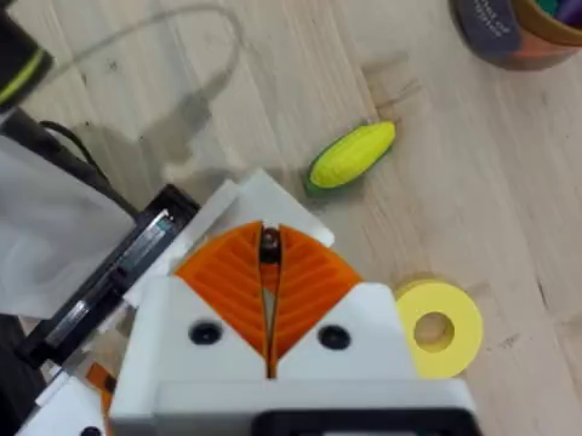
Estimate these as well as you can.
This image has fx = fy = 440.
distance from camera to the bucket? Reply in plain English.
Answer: It's roughly 31.5cm from the lens.
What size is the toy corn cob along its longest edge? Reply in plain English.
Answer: close to 8.8cm
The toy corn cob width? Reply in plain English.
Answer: About 3.4cm across.
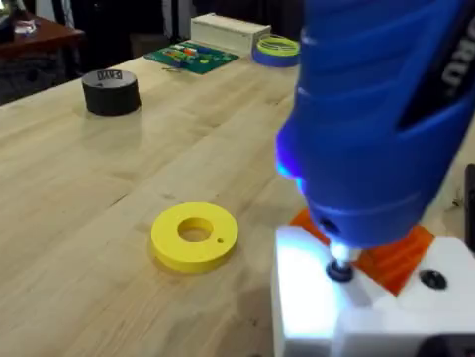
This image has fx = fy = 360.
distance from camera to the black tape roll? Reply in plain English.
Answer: It's roughly 55.7cm from the lens.
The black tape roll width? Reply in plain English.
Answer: About 8.2cm across.
